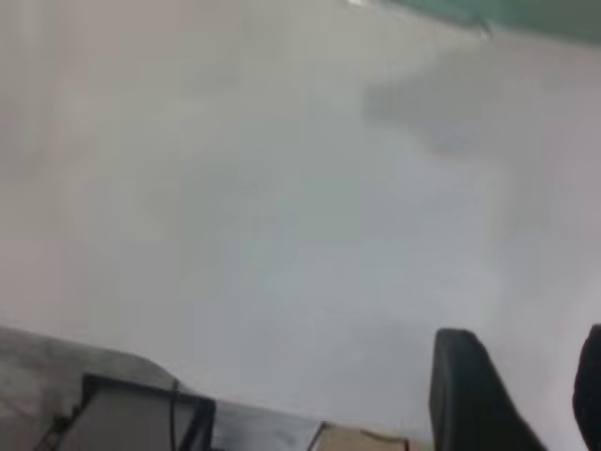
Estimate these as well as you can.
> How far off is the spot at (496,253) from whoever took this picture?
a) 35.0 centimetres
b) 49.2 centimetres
a
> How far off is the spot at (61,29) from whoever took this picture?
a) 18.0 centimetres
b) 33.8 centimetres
b
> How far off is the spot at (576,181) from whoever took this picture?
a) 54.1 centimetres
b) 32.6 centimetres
b
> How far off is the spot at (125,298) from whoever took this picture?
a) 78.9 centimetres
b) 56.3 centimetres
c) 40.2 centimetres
c
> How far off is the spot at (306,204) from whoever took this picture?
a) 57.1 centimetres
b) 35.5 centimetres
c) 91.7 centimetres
b
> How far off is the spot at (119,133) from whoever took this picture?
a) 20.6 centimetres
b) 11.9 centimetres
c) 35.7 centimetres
c
